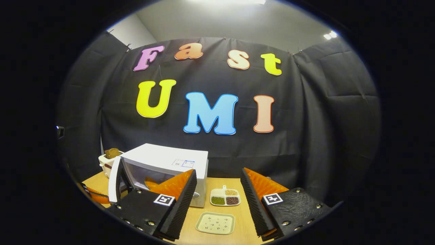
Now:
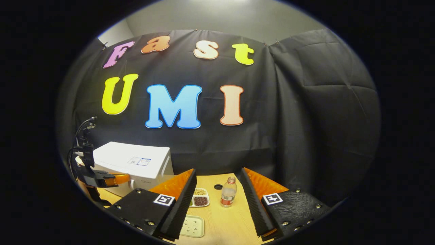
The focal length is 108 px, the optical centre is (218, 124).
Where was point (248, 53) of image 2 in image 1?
[276, 64]
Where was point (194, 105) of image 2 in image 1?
[230, 113]
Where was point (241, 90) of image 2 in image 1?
[272, 99]
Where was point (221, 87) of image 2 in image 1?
[255, 97]
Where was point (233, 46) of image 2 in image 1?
[262, 56]
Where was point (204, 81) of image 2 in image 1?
[239, 91]
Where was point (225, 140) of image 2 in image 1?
[257, 146]
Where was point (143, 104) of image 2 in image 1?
[181, 110]
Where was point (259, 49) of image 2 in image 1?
[285, 58]
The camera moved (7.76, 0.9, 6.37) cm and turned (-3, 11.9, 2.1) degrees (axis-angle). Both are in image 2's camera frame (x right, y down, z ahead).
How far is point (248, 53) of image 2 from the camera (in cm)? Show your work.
Same point in image 1: (276, 64)
Lens distortion: too large to triangulate
Estimated depth ≈ 67.8 cm
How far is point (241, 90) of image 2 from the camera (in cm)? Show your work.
Same point in image 1: (272, 99)
Lens distortion: too large to triangulate
Estimated depth ≈ 68.0 cm
